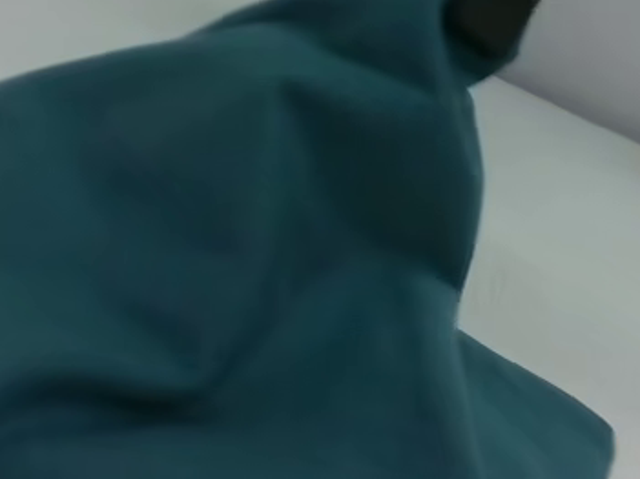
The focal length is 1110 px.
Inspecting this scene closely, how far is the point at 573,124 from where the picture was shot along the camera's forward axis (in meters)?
0.684

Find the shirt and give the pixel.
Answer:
(186, 325)

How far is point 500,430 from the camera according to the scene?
375 millimetres

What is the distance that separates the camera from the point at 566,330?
0.461 meters

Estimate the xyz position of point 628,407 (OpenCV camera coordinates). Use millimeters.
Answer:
(112, 62, 426)

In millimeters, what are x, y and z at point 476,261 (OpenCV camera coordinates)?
(67, 9, 485)

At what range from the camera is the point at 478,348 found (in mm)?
415

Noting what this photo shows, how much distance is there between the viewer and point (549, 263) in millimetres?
508

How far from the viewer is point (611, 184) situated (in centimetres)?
62.1

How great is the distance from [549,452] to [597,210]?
0.757 feet

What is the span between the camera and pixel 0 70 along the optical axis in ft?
1.586

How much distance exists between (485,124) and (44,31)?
9.84 inches

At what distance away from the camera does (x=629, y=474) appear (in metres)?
0.389
